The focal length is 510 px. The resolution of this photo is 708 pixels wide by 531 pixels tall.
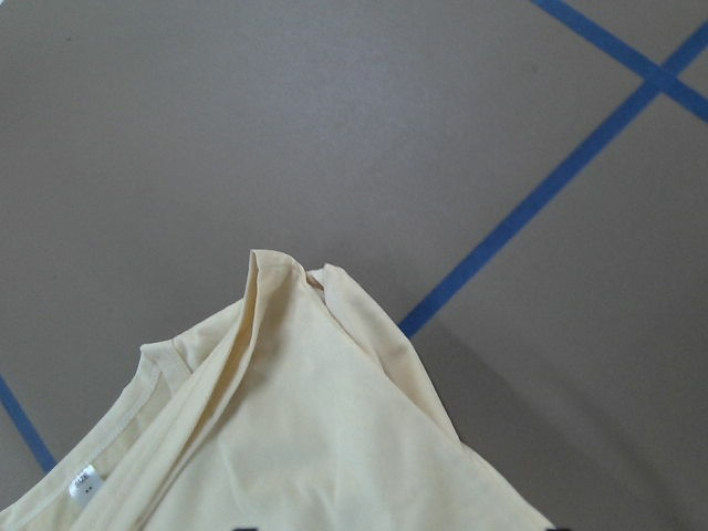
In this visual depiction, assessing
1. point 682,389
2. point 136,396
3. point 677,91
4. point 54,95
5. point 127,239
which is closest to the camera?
point 682,389

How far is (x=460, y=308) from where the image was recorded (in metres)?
0.262

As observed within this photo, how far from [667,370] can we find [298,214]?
202 millimetres

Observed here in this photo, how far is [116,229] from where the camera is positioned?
12.75 inches

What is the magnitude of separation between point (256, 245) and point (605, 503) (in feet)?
0.717

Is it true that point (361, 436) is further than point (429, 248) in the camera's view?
No

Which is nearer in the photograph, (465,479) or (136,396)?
(465,479)

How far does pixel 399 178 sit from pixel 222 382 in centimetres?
14.6

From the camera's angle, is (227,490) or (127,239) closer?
(227,490)

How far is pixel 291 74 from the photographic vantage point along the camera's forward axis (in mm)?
314

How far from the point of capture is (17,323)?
13.05 inches

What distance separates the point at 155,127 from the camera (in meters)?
0.331

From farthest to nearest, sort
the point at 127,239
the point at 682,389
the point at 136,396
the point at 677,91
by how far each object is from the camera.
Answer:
the point at 127,239
the point at 136,396
the point at 677,91
the point at 682,389

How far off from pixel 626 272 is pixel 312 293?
0.156 m

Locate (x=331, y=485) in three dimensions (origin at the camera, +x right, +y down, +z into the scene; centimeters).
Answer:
(-1.2, 10.8, 24.9)

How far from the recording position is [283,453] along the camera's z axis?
0.847 feet

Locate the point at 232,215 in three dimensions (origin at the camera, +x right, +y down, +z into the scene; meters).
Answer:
(-0.073, -0.029, 0.304)

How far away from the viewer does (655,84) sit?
0.845ft

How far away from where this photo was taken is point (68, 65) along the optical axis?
1.189ft

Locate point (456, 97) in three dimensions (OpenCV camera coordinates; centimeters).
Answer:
(5.6, -9.2, 28.4)

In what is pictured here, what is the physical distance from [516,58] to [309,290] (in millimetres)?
169

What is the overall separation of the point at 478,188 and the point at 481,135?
0.030m

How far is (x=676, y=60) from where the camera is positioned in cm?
25.7
